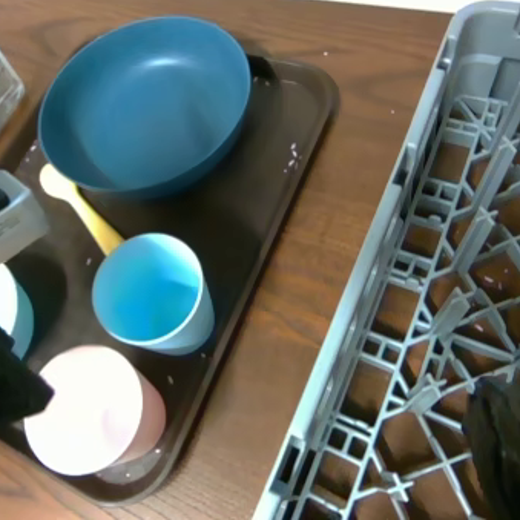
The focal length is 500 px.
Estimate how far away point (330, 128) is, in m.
0.45
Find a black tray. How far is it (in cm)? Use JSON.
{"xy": [224, 215], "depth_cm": 43.5}
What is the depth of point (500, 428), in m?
0.08
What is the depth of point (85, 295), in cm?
43.2
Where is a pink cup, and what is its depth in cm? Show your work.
Pixel: (98, 427)
Edge pixels: (70, 349), (110, 465)
Size in pixels = sqrt((110 - 70)**2 + (465 - 349)**2) = 123 px
Actual size ~ 7.6 cm
Depth = focal length * actual size / size in pixels = 500 * 7.6 / 123 = 30.9 cm
